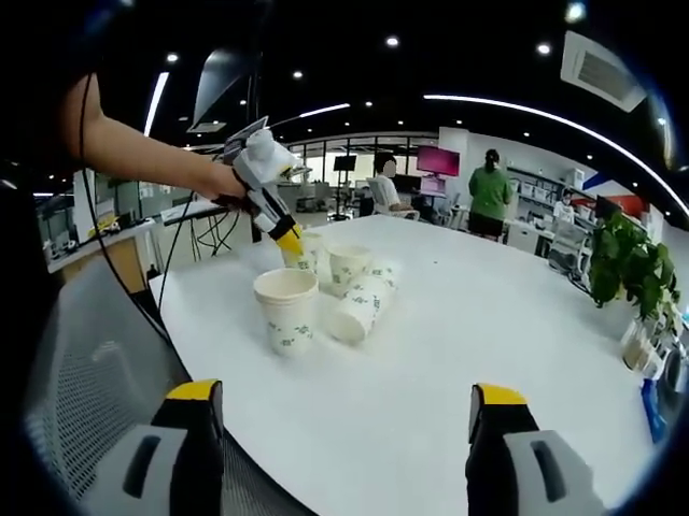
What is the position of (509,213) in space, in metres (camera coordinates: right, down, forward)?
(1.934, -0.752, 2.077)

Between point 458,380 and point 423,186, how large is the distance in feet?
10.385

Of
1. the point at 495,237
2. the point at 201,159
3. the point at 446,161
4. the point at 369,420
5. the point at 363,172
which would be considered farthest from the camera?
the point at 363,172

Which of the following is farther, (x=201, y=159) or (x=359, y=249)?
(x=359, y=249)

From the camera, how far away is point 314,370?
0.829ft

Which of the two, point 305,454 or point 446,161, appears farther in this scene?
point 446,161

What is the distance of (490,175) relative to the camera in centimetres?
182.6

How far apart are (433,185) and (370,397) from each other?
10.539 ft

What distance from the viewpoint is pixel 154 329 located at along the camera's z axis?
0.264m

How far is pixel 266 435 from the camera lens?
16.5 cm

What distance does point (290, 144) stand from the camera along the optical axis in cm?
543.0

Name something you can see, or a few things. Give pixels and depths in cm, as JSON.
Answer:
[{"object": "white table", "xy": [463, 323], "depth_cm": 34.9}]

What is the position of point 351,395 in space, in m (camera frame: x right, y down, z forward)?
(0.006, 0.128, 0.222)

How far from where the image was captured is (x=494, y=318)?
1.172ft

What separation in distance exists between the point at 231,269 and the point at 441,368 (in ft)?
1.603

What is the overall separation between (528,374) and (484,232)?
232.3 cm

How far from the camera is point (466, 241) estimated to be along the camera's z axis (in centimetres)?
89.5

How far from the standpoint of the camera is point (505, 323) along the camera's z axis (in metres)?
0.344
